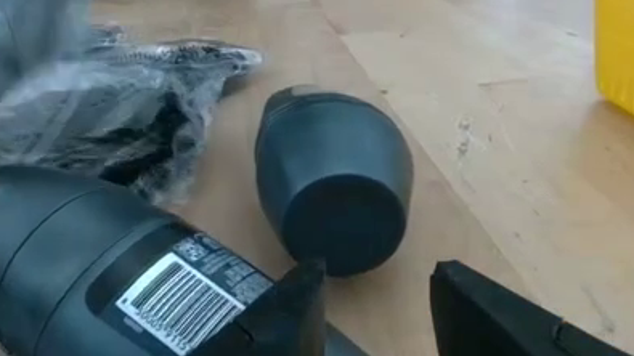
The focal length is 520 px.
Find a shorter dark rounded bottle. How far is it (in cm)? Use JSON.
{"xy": [331, 178], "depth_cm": 12.4}
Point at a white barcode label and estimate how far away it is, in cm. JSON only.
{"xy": [183, 303], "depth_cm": 10.3}
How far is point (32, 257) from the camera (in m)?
0.110
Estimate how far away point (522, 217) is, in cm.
17.0
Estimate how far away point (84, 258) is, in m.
0.108
